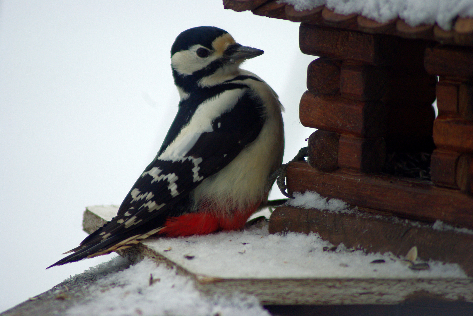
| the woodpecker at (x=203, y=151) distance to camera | 43.9 centimetres |
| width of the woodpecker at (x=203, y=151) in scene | 7.6 centimetres |
